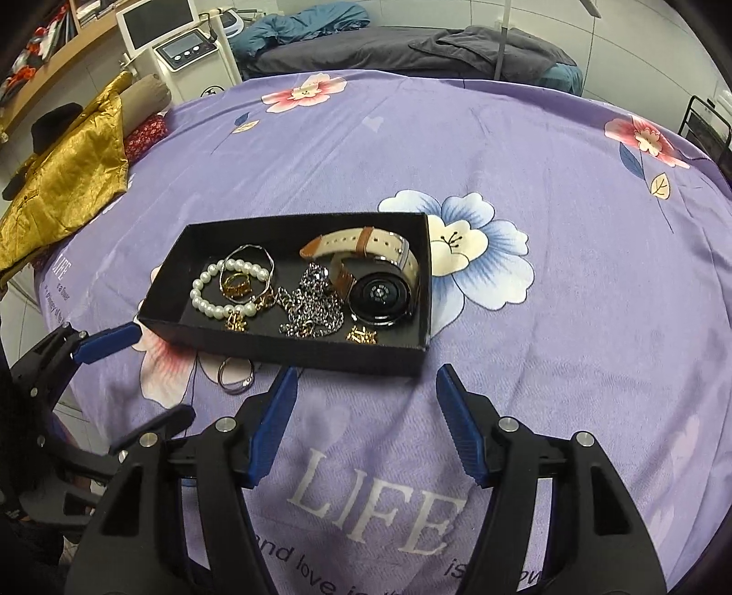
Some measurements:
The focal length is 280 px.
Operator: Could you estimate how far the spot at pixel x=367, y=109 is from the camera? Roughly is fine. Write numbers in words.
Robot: Thirty-five centimetres
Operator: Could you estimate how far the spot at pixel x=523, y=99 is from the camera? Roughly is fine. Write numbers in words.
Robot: Thirty-one centimetres
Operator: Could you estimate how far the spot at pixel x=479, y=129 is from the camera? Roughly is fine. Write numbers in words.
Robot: Twenty-nine centimetres
